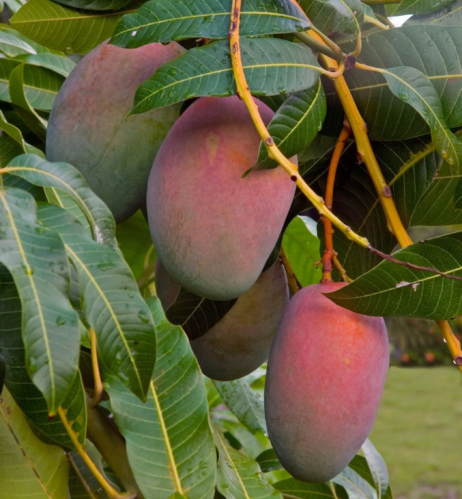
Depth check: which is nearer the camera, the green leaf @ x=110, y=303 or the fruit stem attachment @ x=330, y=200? the green leaf
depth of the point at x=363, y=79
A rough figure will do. ~66cm
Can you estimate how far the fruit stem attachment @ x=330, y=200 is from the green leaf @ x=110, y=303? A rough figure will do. ~22cm
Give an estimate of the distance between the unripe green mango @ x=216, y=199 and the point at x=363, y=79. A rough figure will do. ~15cm
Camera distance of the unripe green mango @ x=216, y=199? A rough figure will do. ~60cm
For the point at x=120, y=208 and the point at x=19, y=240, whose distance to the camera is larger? the point at x=120, y=208
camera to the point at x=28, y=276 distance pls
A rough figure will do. ~49cm
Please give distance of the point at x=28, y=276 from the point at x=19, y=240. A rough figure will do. ~2cm
